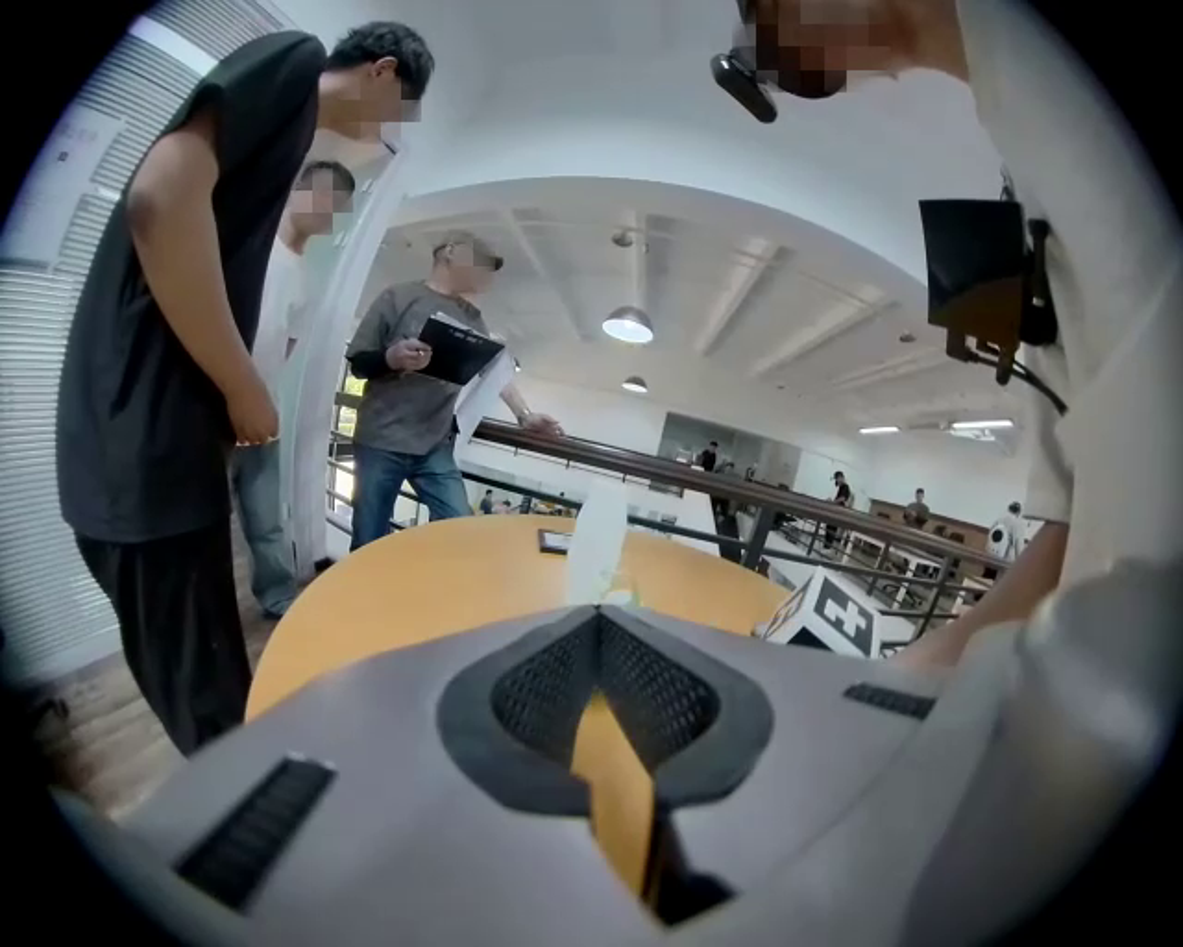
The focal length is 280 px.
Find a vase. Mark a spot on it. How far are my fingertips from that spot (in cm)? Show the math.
Where the fingertips would meet: pixel (609, 603), depth ≈ 11.0 cm
Vase: pixel (599, 542), depth ≈ 25.6 cm
Ahead = object depth - fingertip depth = 25.6 - 11.0 = 14.6 cm
Right of the fingertips ≈ 0.0 cm
Down from the fingertips ≈ 1.0 cm
Distance = √(ahead² + right² + down²) = √(14.6² + 0.0² + 1.0²) = 14.6 cm
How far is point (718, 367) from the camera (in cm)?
388.3
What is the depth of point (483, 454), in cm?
467.4
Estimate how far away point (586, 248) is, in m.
2.032
